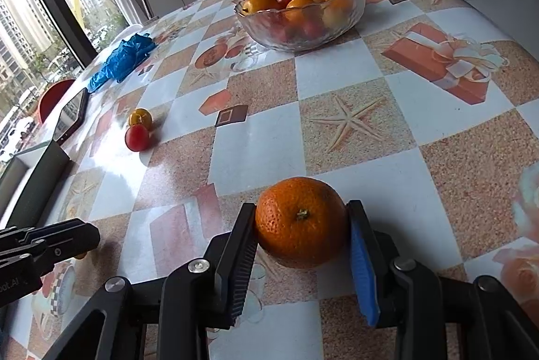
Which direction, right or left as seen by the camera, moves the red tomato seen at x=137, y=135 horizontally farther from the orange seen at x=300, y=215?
left
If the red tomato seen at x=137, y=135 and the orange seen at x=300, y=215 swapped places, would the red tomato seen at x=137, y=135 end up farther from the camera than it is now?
no
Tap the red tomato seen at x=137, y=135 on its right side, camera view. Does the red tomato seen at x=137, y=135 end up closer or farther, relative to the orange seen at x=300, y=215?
farther
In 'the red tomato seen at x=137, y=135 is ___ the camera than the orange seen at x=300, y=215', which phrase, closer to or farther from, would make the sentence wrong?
closer to
